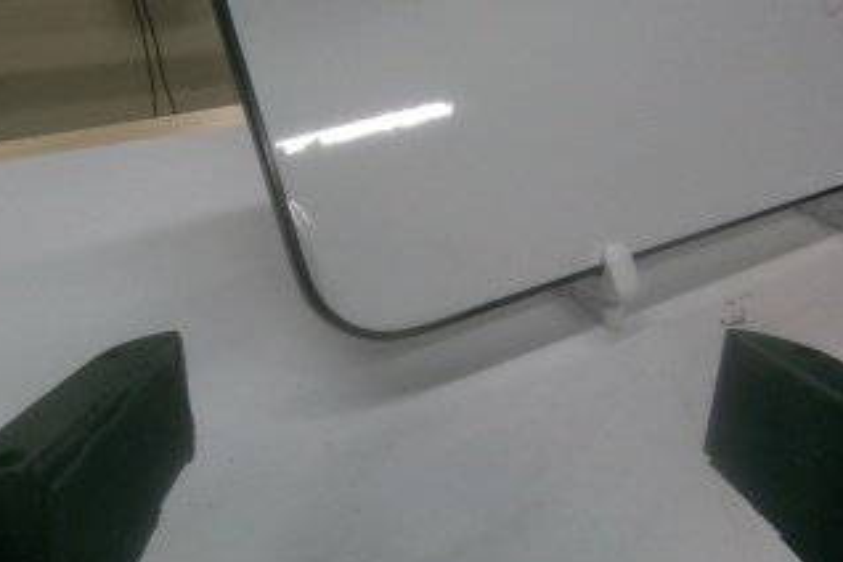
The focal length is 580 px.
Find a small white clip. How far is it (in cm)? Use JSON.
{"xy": [605, 290], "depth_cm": 23.5}
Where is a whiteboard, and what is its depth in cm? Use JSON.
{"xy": [497, 136], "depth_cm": 21.6}
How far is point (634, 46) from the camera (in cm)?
24.1
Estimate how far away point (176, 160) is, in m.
0.358
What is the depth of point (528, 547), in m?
0.172
